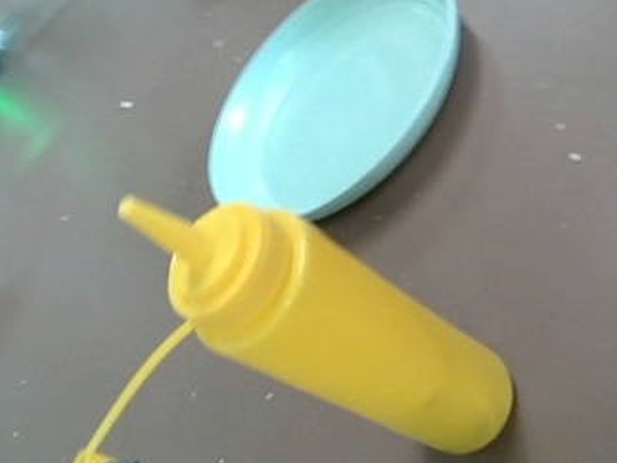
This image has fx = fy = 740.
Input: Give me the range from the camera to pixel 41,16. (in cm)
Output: It's roughly 112.6 cm from the lens.
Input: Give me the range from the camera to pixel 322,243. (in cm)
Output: It's roughly 22.8 cm from the lens.
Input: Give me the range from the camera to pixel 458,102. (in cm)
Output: It's roughly 41.4 cm from the lens.
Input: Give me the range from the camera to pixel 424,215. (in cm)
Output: It's roughly 39.0 cm from the lens.
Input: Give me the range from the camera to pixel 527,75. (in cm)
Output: It's roughly 38.5 cm from the lens.
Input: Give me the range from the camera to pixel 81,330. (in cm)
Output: It's roughly 58.4 cm from the lens.
